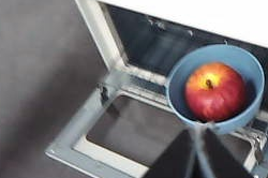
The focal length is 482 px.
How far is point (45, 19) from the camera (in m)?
0.90
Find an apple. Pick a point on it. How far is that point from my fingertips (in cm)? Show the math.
Where the fingertips would meet: at (198, 140), depth ≈ 13.4 cm
Apple: at (216, 89), depth ≈ 55.7 cm
Forward = object depth − fingertip depth = 55.7 − 13.4 = 42.3 cm
Right of the fingertips ≈ 2.0 cm
Down from the fingertips ≈ 2.4 cm
Straight-line distance = √(forward² + right² + down²) = √(42.3² + 2.0² + 2.4²) = 42.4 cm
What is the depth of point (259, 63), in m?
0.63
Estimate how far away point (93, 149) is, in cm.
69.1
